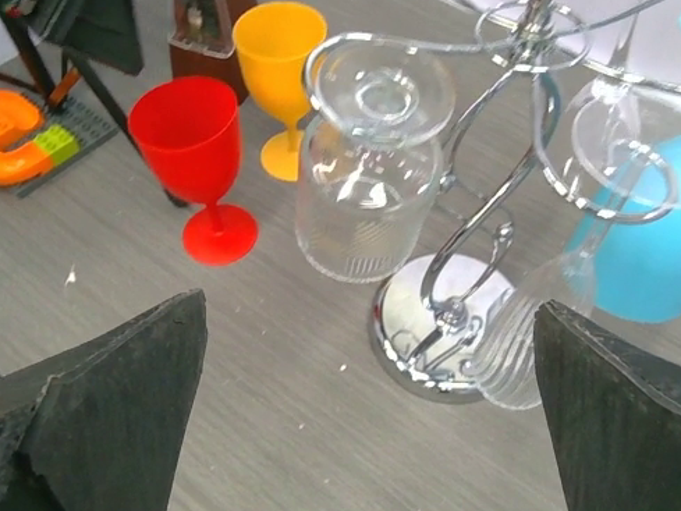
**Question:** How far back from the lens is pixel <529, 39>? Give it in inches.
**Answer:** The depth is 11.2 inches.

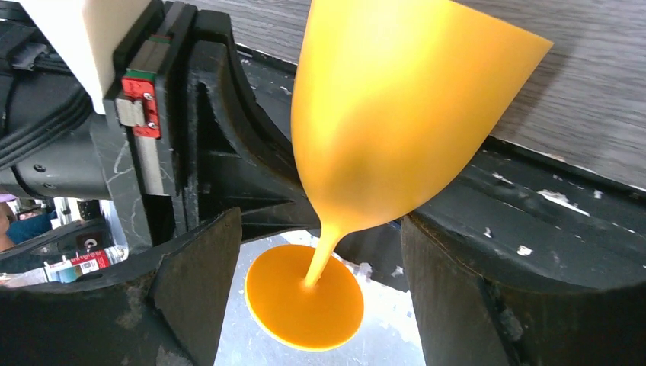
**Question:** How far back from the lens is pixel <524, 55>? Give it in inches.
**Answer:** The depth is 3.6 inches.

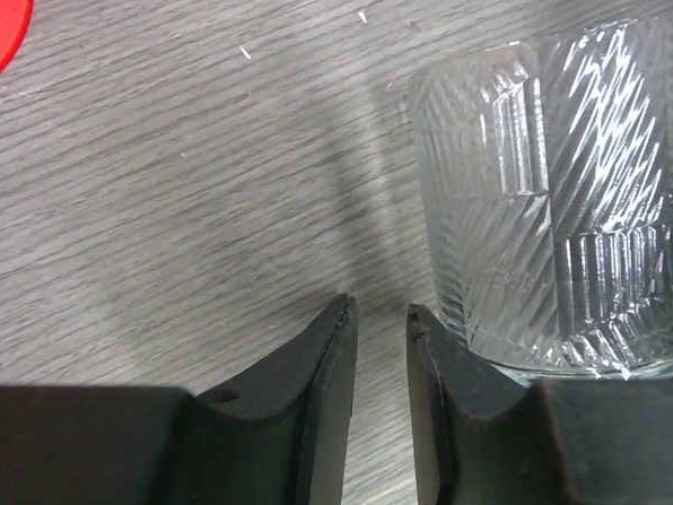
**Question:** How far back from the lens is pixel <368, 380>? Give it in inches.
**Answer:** The depth is 6.2 inches.

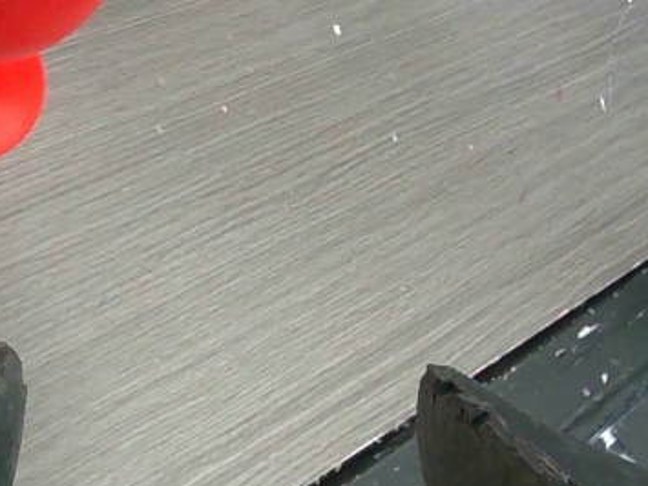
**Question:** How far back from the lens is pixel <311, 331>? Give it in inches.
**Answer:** The depth is 14.7 inches.

